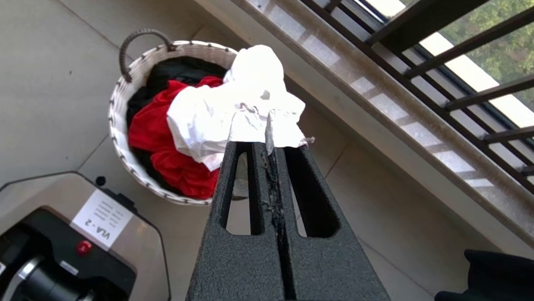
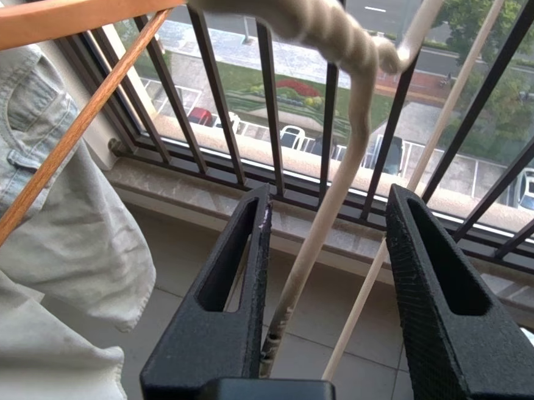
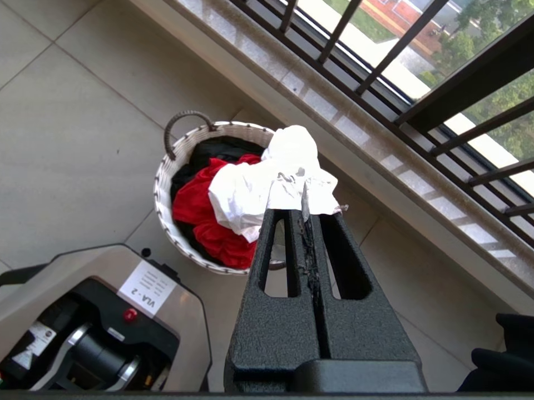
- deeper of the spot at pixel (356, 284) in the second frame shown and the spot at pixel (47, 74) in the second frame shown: spot at pixel (356, 284) in the second frame shown
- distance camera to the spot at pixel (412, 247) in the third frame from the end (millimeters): 1085
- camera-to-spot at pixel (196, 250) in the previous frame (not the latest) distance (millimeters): 1224
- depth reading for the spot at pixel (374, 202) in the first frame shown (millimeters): 1073
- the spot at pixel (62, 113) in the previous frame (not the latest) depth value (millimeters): 458
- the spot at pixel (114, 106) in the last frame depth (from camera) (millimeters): 953
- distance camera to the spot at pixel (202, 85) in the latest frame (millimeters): 992
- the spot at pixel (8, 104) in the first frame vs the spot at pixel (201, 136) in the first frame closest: spot at pixel (201, 136) in the first frame
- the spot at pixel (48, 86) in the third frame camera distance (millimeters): 940
